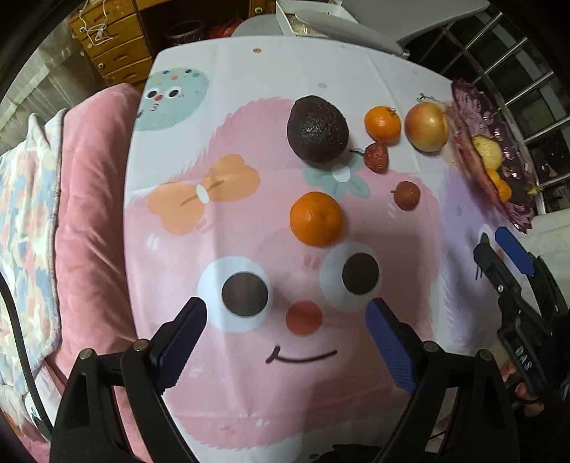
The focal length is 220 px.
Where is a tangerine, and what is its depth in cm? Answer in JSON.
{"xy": [315, 216], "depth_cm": 17.0}
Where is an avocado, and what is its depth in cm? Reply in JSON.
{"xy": [317, 129], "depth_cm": 16.2}
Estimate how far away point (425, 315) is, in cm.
21.0
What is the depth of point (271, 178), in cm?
20.5
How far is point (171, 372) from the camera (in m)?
0.067
